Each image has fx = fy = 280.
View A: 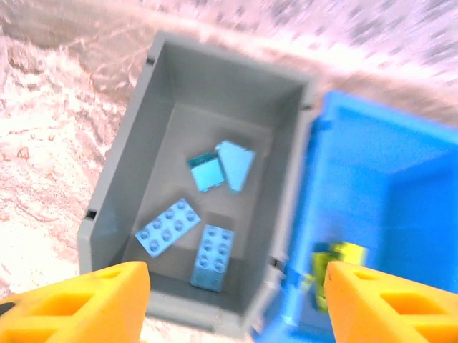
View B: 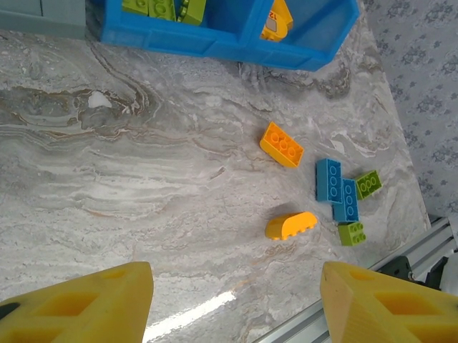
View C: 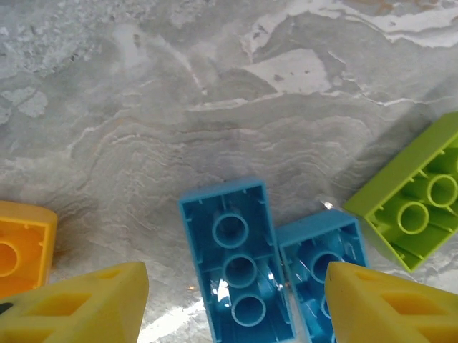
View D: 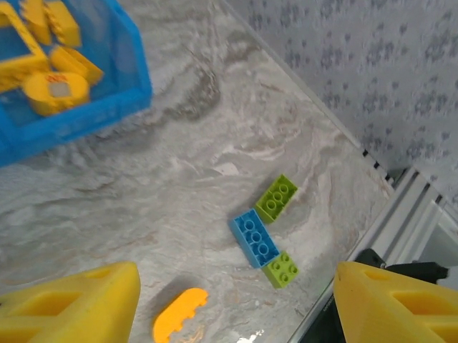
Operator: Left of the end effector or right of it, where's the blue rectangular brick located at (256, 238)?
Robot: Right
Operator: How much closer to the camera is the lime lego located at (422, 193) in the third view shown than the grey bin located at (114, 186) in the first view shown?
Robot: 11.1 centimeters
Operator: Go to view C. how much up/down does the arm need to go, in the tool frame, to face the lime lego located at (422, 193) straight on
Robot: 1.6 centimeters up
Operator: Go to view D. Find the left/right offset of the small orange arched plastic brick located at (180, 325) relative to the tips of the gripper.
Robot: 5.2 centimeters to the left
